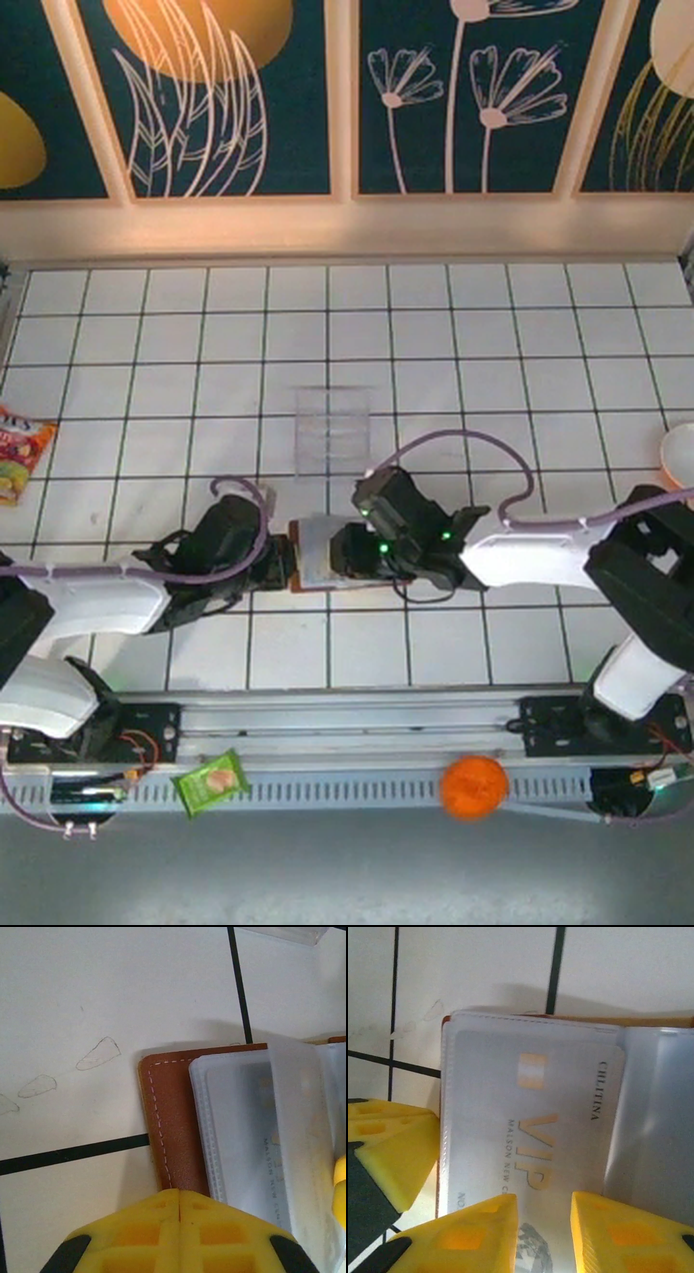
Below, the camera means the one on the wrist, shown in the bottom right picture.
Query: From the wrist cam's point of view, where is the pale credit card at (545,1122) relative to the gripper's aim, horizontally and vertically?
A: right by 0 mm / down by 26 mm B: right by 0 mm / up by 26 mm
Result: B
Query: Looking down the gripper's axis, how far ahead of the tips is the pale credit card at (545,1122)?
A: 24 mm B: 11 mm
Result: B
